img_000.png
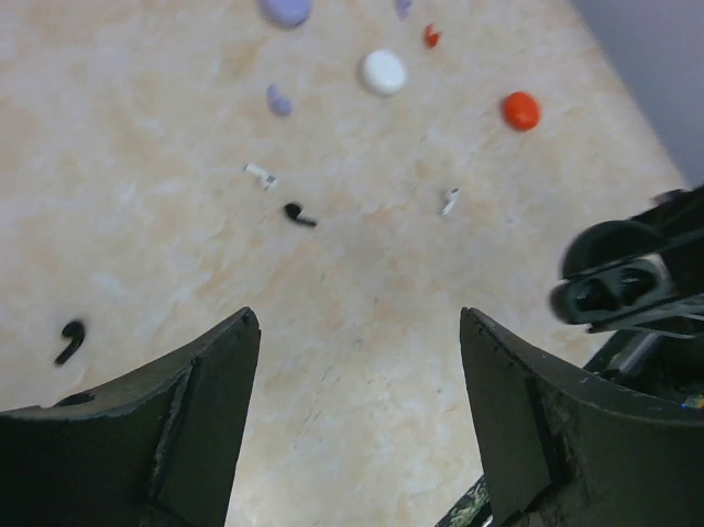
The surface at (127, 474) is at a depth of 66 mm.
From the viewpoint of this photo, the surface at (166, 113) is 363 mm away.
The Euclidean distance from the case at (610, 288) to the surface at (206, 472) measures 171 mm.
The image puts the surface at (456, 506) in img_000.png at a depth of 374 mm.
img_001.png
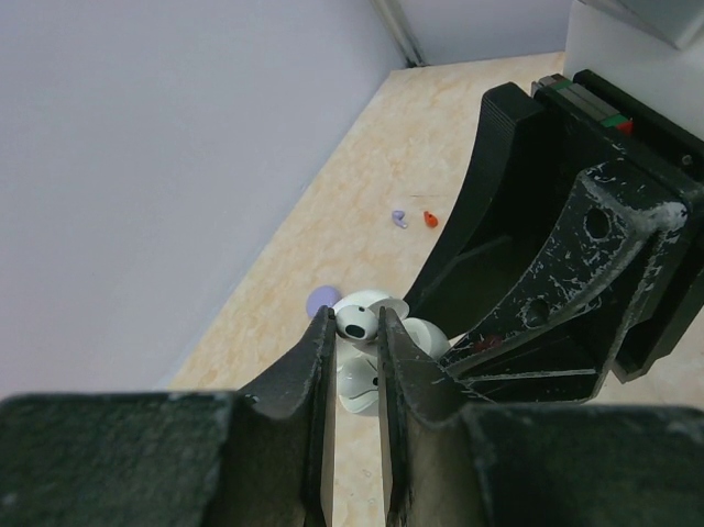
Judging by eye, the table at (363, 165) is 708 mm from the camera.
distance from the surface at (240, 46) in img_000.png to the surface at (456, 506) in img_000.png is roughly 468 mm
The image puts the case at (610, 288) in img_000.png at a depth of 183 mm.
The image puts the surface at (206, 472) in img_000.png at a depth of 99 mm.
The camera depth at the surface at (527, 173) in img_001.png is 135 mm.
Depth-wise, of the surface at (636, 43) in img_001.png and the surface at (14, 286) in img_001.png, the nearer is the surface at (636, 43) in img_001.png.
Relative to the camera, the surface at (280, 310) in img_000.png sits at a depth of 357 mm.
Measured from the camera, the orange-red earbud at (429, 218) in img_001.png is 549 mm away.
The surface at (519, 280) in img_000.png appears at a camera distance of 465 mm.
